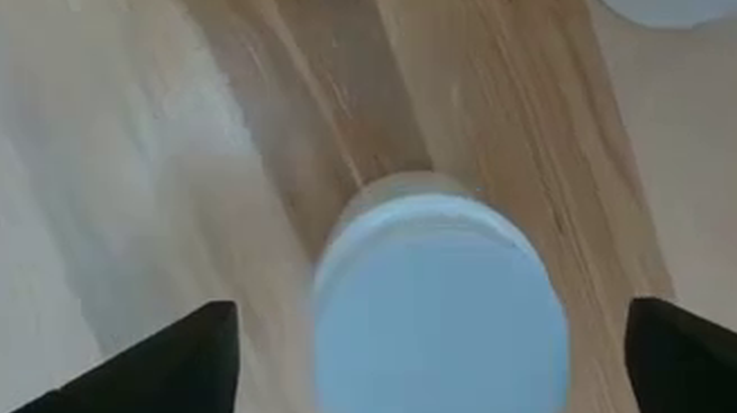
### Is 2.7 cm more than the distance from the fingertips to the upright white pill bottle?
Yes.

